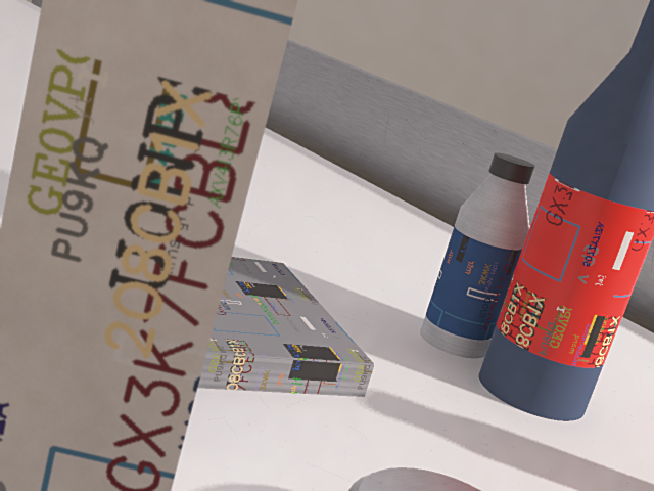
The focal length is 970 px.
Depth ordering question: the bottle seen at 480,261 in front of the surface at 25,63 relative to the camera? Answer yes or no.
Yes
Figure out the depth difference between the surface at 513,178 and the closer surface at 542,459
Give it in cm. Roughly is fine.
10 cm
The surface at 177,356 further away than the surface at 558,287? Answer yes or no.
No
Tell me how far into the scene the surface at 27,361 sits, measured from the camera. Give it in cm. Roughly is fine.
24 cm
Depth to the surface at 91,40, please. Give it in cm. Roughly is fine.
22 cm
